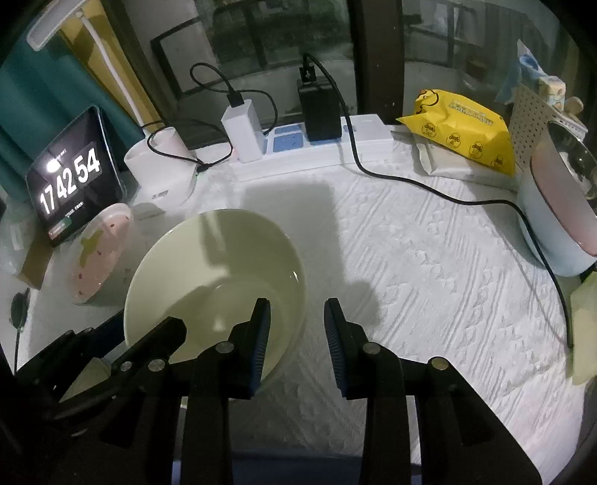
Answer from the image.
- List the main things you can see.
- A large pale bowl, a smaller patterned bowl, a digital clock display, a white lamp, a power strip with chargers and cables, a yellow packet, stacked bowls and a black gripper are in view.
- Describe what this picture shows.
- A black two-fingered gripper reaches over a white-covered table by a window, with a large pale bowl in front of it and a clock display, a power strip, a yellow packet and more bowls around it.
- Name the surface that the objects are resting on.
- A table with a white textured cover
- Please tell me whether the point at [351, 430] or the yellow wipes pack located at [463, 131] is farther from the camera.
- The yellow wipes pack located at [463, 131] is farther.
